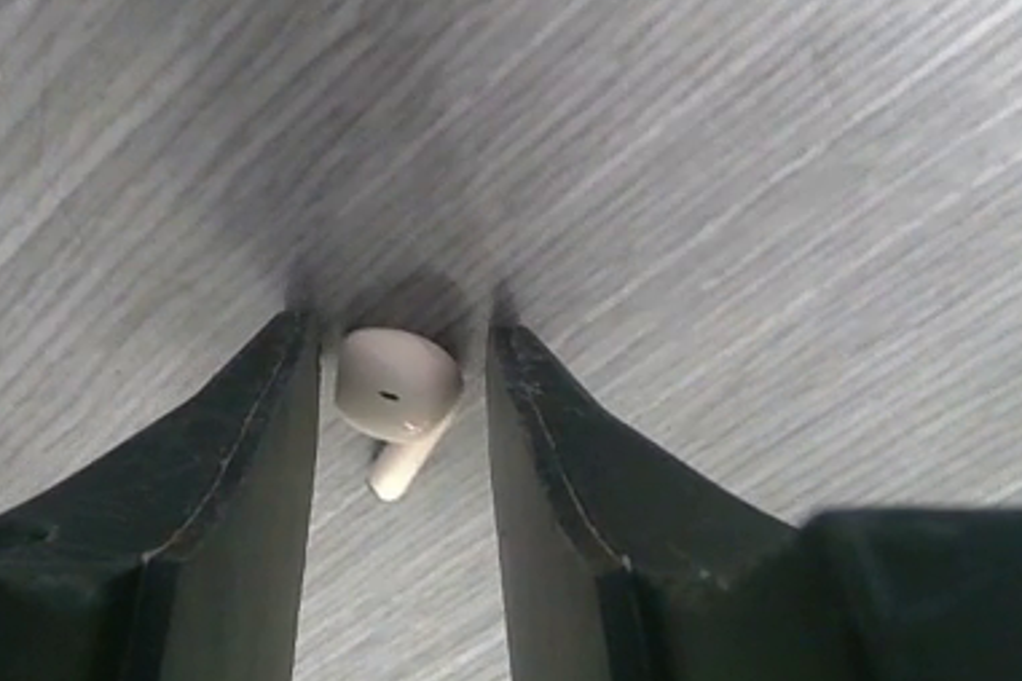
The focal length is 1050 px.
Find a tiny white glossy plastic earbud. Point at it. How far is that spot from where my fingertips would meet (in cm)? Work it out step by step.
Where the fingertips would meet: pixel (397, 351), depth ≈ 14.9 cm
Tiny white glossy plastic earbud: pixel (398, 379), depth ≈ 14.8 cm
Ahead = object depth − fingertip depth = 14.8 − 14.9 = -0.1 cm
Right of the fingertips ≈ 0.0 cm
Down from the fingertips ≈ 0.4 cm
Total distance = √(ahead² + right² + down²) = √((-0.1)² + 0.0² + 0.4²) = 0.4 cm
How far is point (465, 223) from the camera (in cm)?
14.1
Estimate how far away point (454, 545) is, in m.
0.171
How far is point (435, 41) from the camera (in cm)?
12.8
